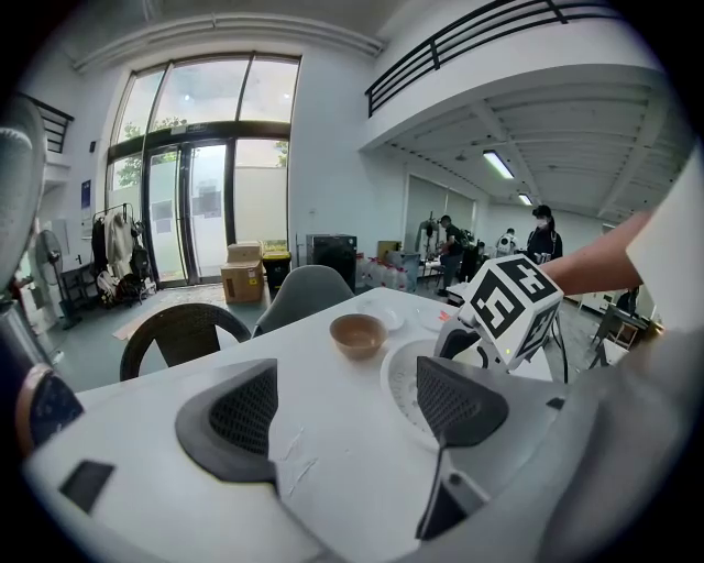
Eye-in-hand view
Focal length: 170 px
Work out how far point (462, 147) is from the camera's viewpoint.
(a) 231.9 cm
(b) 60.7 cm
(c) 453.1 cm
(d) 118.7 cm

a

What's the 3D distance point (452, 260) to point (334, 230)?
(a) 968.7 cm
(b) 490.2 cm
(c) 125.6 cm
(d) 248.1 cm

d

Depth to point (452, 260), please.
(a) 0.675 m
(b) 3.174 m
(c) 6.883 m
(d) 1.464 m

b

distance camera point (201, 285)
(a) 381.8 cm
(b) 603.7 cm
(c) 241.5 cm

c

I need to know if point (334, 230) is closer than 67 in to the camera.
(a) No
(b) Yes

a

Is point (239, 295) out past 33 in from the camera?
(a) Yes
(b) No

a

